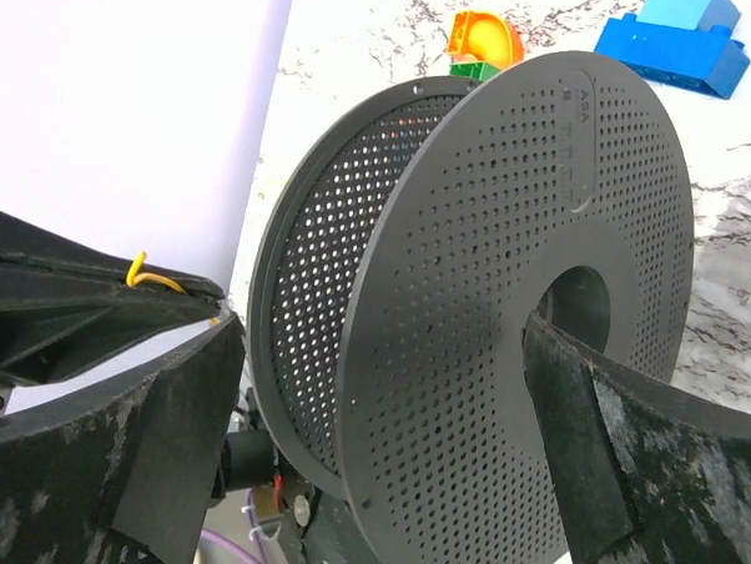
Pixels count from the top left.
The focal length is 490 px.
Query: To keep the blue block @ (700, 61) from colliding with the black perforated plastic spool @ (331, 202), which sideways direction in the image should it not be moved, right or left?
Result: left
Query: Suppose someone mistakenly exchanged the positions of the blue block @ (700, 61) and the black perforated plastic spool. Would the blue block @ (700, 61) end up on the right or left of the black perforated plastic spool from this camera's view?
Result: left
